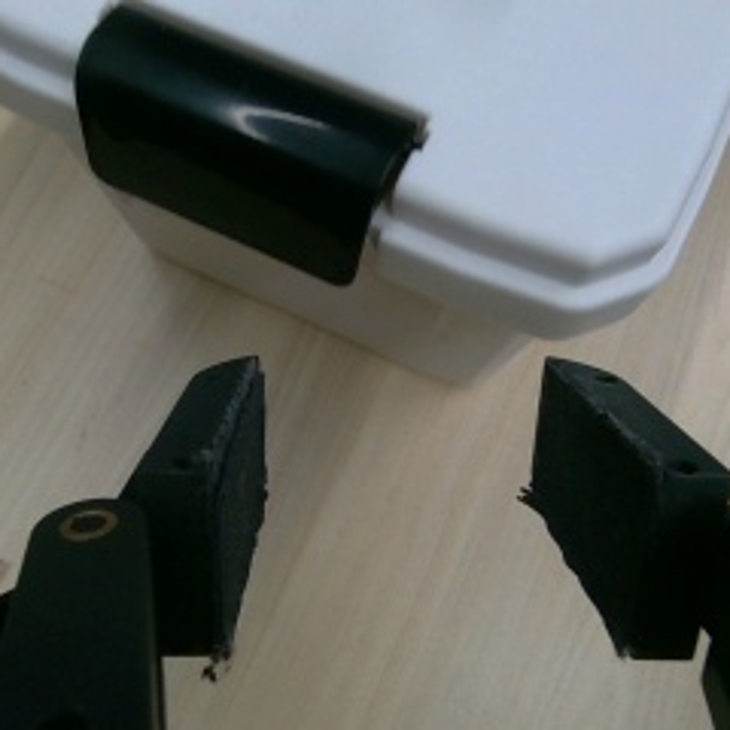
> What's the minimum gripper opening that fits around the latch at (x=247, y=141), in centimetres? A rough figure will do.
I'd put it at 4 centimetres.
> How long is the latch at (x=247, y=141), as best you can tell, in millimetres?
I make the latch at (x=247, y=141) about 68 millimetres.
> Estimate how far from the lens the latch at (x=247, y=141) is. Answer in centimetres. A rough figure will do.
Approximately 13 centimetres.
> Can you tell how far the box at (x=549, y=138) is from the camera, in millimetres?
129 millimetres or so.
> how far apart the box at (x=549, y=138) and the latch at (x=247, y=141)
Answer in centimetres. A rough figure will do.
Looks like 6 centimetres.
